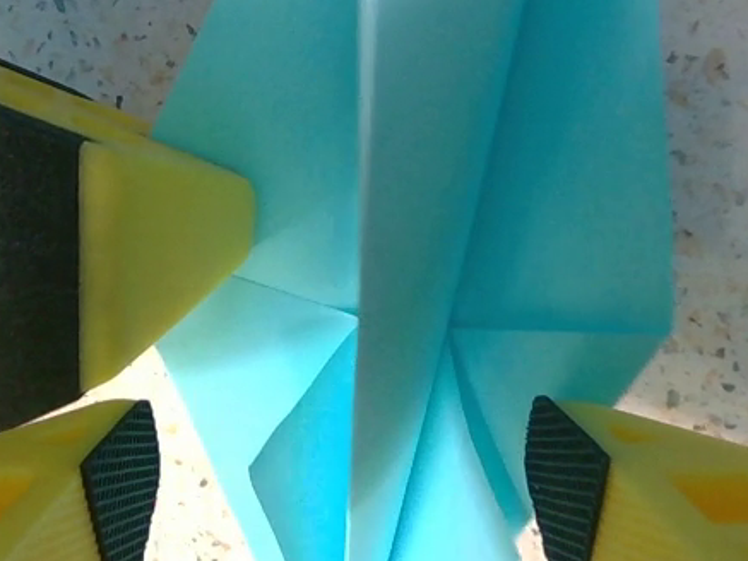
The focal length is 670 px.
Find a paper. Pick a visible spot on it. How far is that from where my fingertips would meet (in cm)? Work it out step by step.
Where the fingertips would meet: pixel (342, 433), depth ≈ 9.3 cm
Paper: pixel (423, 67), depth ≈ 10.6 cm
Ahead = object depth - fingertip depth = 10.6 - 9.3 = 1.3 cm
Right of the fingertips ≈ 1.3 cm
Down from the fingertips ≈ -5.3 cm
Straight-line distance = sqrt(ahead^2 + right^2 + down^2) = sqrt(1.3^2 + 1.3^2 + (-5.3)^2) = 5.6 cm
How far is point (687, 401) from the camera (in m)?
0.114
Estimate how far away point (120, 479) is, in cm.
8.0
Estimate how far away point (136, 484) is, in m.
0.086
